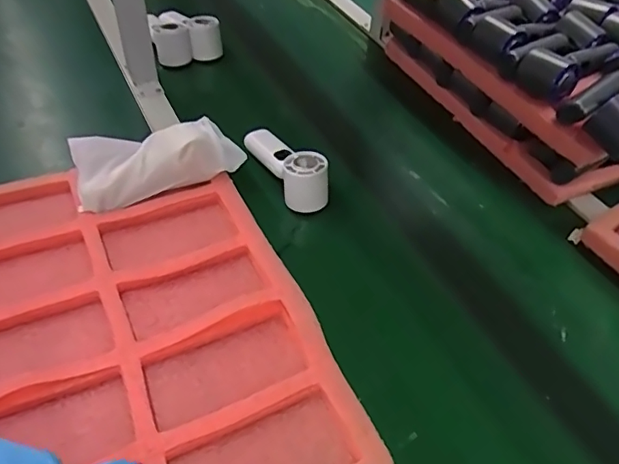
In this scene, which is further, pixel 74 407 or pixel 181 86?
pixel 181 86

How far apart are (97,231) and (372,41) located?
691 millimetres

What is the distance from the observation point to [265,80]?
1.066 metres

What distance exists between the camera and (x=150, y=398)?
459mm

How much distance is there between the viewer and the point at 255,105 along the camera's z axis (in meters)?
1.113

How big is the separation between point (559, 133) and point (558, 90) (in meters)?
0.053

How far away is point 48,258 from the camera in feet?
1.822

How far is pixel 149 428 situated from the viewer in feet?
1.424

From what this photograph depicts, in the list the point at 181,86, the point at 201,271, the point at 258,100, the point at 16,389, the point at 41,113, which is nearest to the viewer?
the point at 16,389

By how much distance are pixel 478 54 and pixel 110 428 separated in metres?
0.661

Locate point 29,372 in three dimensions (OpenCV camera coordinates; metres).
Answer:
(-0.240, 0.120, 0.459)

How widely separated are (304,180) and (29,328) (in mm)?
326

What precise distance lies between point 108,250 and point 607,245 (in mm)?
560

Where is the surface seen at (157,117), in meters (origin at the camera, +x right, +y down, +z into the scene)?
(-0.252, -0.189, 0.884)

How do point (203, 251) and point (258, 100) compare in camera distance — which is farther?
point (258, 100)

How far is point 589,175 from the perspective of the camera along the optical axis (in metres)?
0.693

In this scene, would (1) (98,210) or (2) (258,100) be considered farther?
(2) (258,100)

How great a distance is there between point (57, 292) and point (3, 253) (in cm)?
8.6

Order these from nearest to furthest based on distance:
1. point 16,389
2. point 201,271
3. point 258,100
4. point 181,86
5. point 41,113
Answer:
point 16,389
point 201,271
point 41,113
point 181,86
point 258,100

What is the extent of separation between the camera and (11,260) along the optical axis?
1.817 ft

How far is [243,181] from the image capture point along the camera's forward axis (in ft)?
2.184

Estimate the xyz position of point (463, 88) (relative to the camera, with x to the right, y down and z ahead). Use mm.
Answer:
(233, -217, 800)

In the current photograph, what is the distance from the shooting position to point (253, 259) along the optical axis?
57.1 cm
